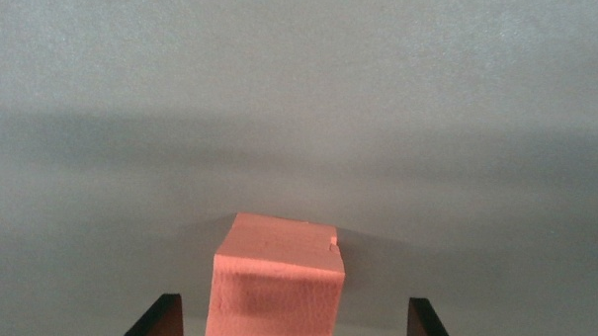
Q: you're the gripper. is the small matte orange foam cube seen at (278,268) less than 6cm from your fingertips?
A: Yep
